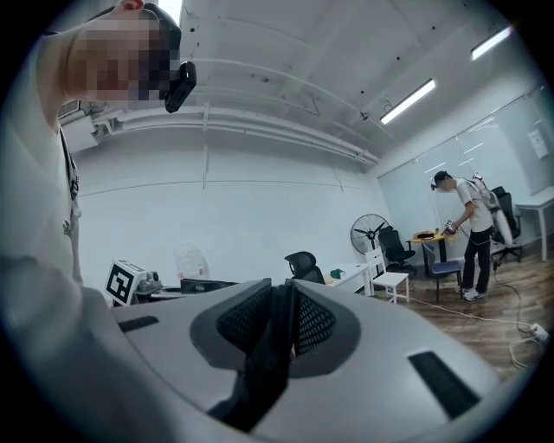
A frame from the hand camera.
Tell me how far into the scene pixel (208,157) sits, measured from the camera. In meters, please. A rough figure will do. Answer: 1.7
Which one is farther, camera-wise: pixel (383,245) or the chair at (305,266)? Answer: pixel (383,245)
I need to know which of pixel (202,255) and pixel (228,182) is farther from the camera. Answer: pixel (228,182)
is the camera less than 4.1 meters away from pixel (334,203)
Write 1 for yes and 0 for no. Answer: 1
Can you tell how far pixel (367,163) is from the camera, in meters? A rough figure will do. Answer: 2.9
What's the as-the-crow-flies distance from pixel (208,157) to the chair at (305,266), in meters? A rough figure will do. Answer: 1.9
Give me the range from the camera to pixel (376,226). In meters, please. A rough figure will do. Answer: 2.2
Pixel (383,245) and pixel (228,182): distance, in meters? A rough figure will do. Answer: 3.5
